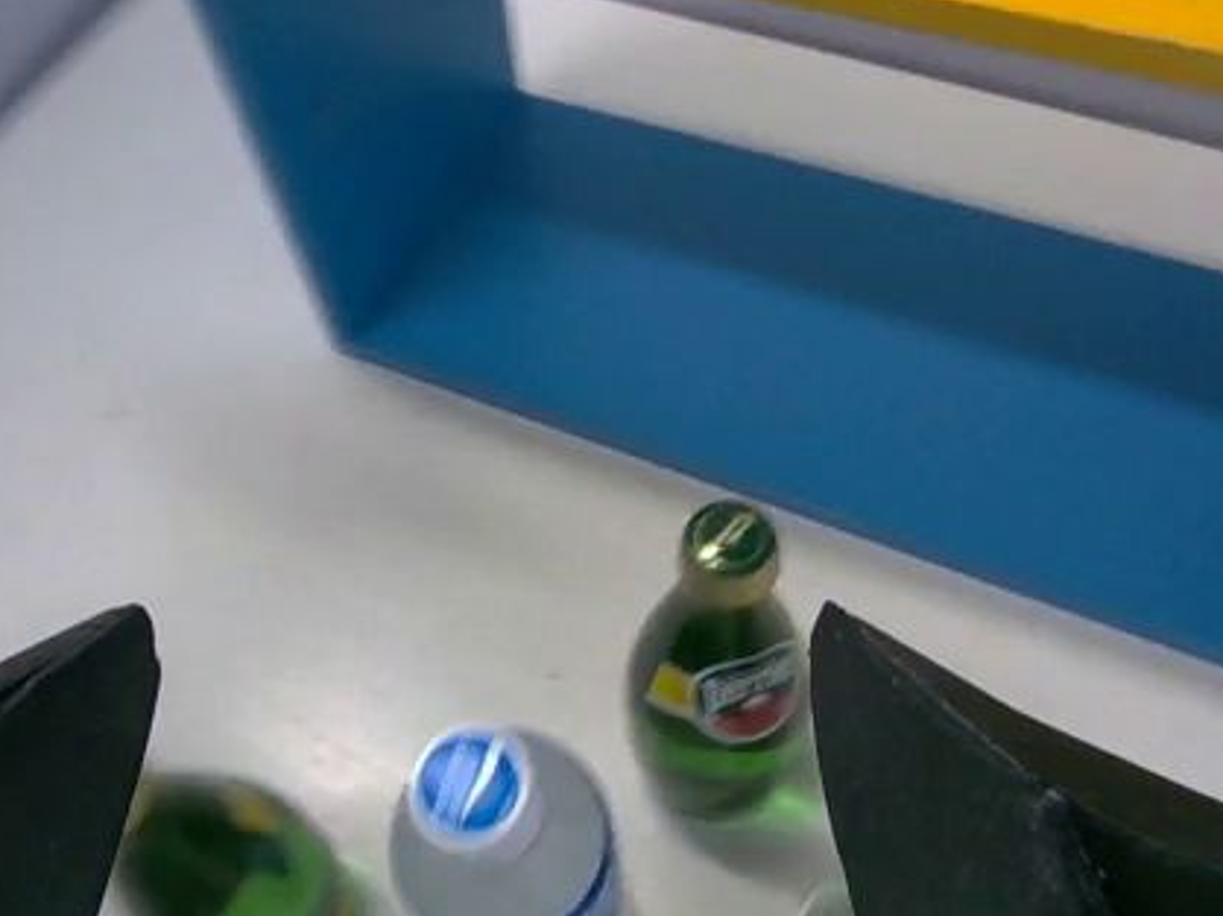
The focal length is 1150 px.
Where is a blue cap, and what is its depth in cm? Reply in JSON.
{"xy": [472, 782], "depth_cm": 27.0}
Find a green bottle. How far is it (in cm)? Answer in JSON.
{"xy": [232, 876], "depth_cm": 35.8}
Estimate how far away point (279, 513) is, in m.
0.561
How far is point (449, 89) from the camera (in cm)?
58.9
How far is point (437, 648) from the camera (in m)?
0.514
